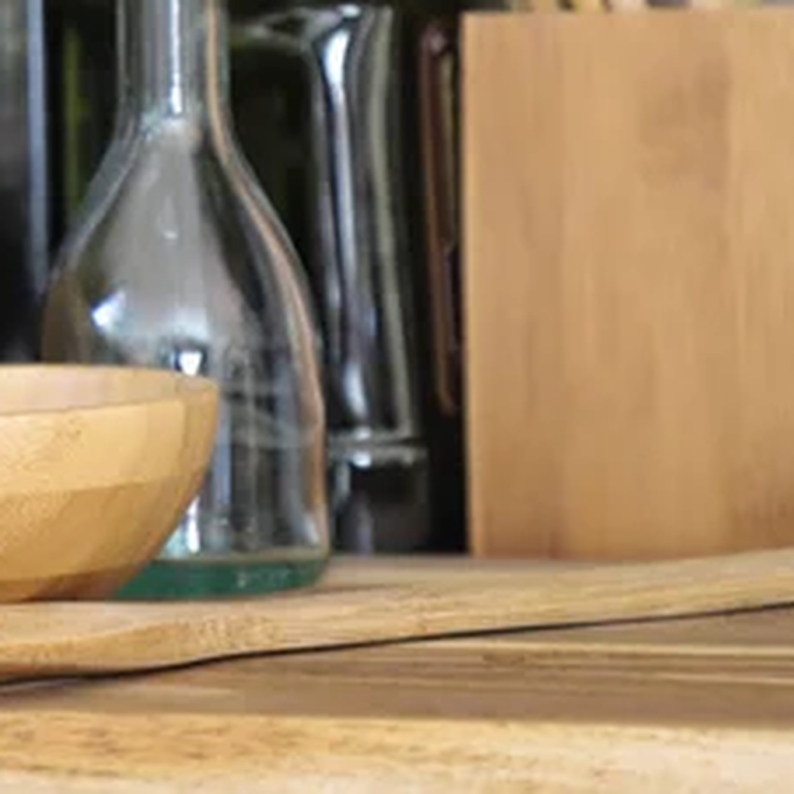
- measured depth of the wooden spoon at 302,613 (cm): 105.8
- the wooden utensil holder camera range (cm): 116.2
- dist the wooden utensil holder at 680,278 to the wooden spoon at 302,613 (cm): 16.8
- point 662,491 depth value (cm): 116.5
- point 543,320 ↔ point 529,498 distance (cm): 4.9
- point 543,320 distance to camera (cm): 117.3
